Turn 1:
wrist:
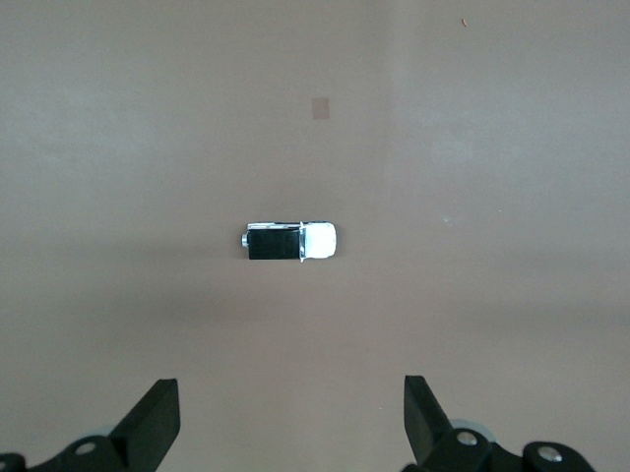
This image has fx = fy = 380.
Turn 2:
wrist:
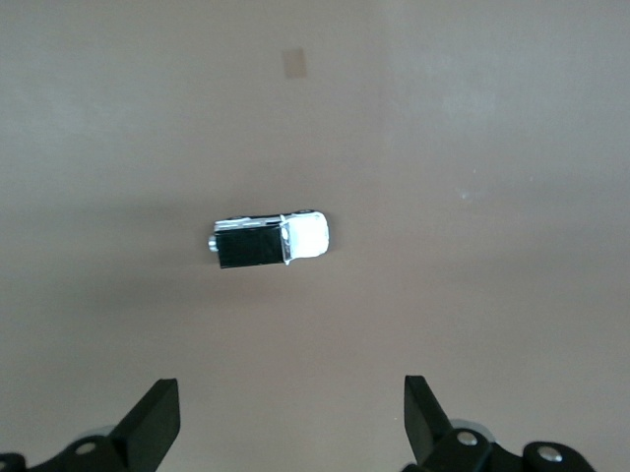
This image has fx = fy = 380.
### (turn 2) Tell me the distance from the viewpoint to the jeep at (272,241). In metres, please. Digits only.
0.415

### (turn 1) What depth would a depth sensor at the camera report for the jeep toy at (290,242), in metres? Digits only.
0.527

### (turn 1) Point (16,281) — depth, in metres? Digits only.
0.573

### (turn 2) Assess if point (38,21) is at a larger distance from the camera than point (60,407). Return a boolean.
false

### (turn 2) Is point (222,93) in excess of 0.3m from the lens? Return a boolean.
true

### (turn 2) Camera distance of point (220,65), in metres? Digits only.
0.405

